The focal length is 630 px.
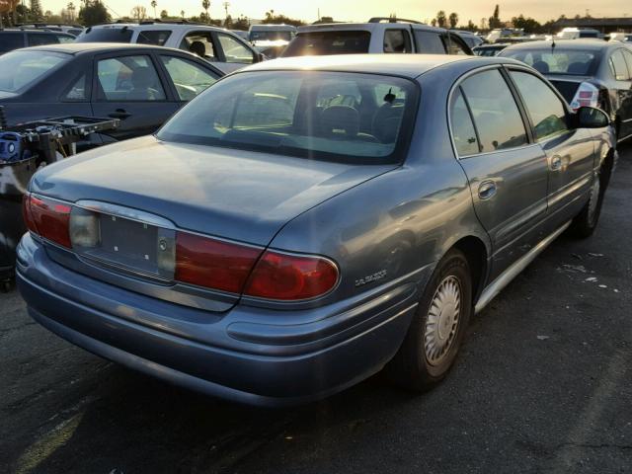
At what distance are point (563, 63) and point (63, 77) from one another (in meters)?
6.66

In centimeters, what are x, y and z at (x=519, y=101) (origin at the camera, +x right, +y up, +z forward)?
(127, 85, 392)

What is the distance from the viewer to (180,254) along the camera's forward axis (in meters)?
2.33

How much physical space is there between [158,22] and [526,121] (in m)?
8.23

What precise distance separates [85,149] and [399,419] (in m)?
3.83

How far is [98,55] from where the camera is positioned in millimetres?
5863

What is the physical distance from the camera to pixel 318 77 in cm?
341

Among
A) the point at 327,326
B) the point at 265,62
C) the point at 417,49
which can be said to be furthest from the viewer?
the point at 417,49

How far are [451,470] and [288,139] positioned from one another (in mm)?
1673

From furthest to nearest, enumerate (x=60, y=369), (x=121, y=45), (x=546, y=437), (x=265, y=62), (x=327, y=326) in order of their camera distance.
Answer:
1. (x=121, y=45)
2. (x=265, y=62)
3. (x=60, y=369)
4. (x=546, y=437)
5. (x=327, y=326)

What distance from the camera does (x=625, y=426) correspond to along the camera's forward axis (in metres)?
2.85

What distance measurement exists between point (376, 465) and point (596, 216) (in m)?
4.00

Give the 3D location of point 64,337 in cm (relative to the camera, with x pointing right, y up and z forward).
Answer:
(-110, -44, 275)

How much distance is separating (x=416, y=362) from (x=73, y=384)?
66.4 inches

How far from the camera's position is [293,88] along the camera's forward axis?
3.45 meters

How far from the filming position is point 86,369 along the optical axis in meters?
3.27

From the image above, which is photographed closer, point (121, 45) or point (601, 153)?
point (601, 153)

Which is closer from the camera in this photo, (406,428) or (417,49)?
(406,428)

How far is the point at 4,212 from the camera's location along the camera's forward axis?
414 cm

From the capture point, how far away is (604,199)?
704 cm

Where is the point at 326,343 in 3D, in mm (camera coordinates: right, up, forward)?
(37, -383, 2273)

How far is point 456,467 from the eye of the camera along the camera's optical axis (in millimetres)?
2559

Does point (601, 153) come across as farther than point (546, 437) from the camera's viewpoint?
Yes
